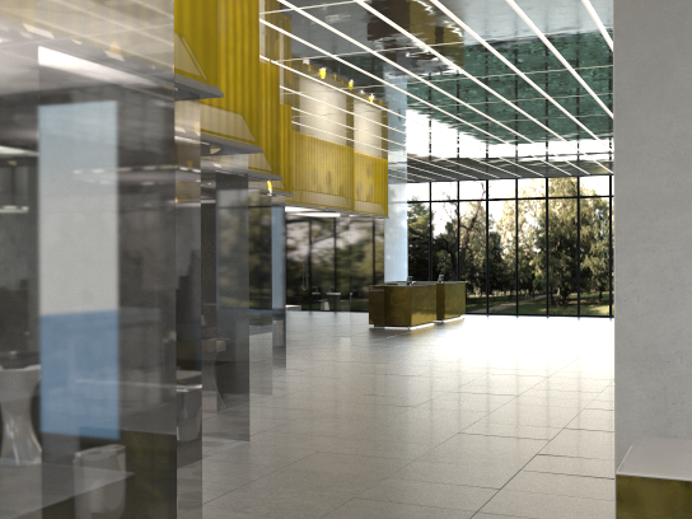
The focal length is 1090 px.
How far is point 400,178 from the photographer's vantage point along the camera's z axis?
159 feet

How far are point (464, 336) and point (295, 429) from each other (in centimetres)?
2066

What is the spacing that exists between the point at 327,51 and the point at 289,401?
594cm

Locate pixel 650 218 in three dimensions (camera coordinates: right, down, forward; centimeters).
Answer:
(246, -34, 998)

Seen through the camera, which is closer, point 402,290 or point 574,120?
point 574,120

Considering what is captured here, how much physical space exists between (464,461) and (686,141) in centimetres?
531

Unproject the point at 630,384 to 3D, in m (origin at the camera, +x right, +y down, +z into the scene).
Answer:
(2.31, 1.06, 10.03)

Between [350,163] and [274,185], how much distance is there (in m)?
10.7

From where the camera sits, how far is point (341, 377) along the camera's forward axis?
2301 cm

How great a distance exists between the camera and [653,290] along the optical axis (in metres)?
9.97

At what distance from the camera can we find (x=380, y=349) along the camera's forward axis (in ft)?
99.9

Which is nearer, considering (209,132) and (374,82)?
(209,132)

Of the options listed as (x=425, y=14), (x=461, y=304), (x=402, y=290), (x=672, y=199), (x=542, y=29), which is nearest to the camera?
(x=672, y=199)

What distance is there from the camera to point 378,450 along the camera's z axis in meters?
14.2

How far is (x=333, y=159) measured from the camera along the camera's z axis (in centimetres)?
3280

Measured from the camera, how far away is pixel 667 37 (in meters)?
9.94

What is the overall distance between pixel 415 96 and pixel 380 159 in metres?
14.5

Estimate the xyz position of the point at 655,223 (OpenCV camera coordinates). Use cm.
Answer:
(250, -30, 997)

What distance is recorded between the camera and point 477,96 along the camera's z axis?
80.1 ft

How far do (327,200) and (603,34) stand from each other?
14.6 metres

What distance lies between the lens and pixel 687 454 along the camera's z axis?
7761 millimetres

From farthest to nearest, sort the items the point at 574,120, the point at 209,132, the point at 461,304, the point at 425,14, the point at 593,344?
the point at 461,304
the point at 593,344
the point at 574,120
the point at 425,14
the point at 209,132

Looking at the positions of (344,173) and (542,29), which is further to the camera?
(344,173)
